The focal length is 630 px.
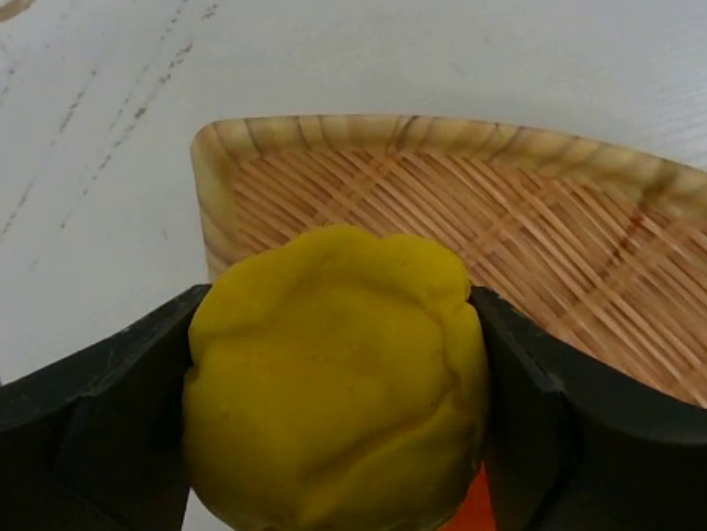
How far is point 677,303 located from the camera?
19.0 cm

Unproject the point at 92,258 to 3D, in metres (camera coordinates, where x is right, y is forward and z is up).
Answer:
(-0.119, 0.285, 0.003)

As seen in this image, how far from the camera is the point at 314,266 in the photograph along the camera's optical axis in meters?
0.114

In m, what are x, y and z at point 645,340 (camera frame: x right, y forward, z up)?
(0.092, 0.198, -0.024)

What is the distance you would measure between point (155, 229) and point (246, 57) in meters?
0.084

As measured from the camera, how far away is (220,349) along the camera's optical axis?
0.108 meters

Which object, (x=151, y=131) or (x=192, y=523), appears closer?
(x=192, y=523)

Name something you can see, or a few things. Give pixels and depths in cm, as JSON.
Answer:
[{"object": "yellow pear", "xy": [335, 367], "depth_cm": 10.5}, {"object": "fruit bowl", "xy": [630, 255], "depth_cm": 19.1}]

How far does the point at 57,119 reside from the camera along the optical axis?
0.946 ft

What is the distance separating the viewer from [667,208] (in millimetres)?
177

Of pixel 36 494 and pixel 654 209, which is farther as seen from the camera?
pixel 654 209

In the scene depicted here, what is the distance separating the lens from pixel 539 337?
10.6 centimetres

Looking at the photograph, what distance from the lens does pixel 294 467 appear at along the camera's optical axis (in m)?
0.100

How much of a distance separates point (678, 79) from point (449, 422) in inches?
6.17

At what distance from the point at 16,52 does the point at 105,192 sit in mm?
86

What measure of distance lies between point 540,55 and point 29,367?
26.7cm

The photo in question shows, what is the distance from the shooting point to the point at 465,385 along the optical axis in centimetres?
10.5

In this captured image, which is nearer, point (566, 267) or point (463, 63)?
point (566, 267)
